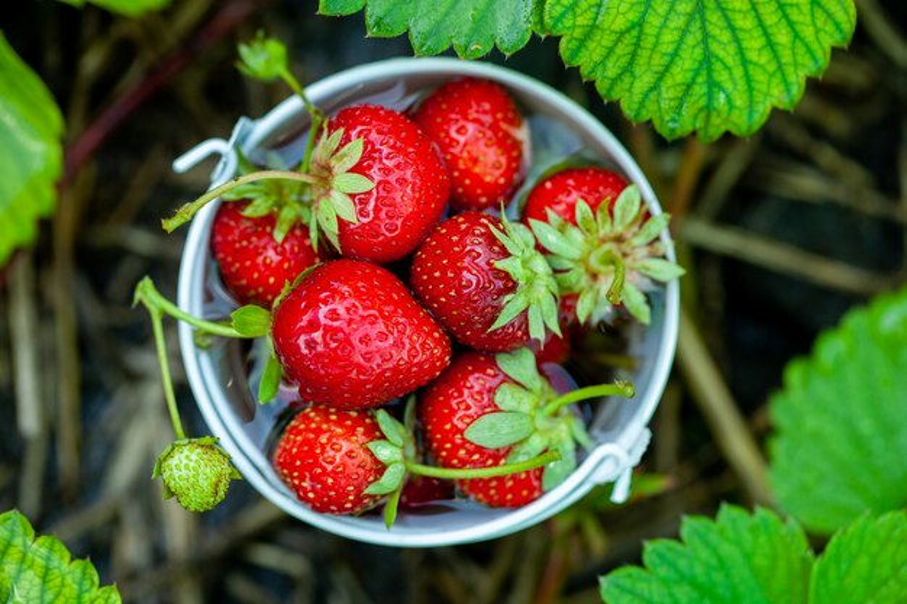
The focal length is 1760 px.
the ripe strawberry located at column 503, row 423 grip opening - 1.5 in
the unripe green strawberry located at column 196, row 472 real width - 0.7 in
the strawberry stem located at column 229, row 187 length - 1.3 in
the white metal bucket located at column 257, row 423 real width - 4.9 in
range to the white metal bucket located at column 257, row 423 - 17.6 in
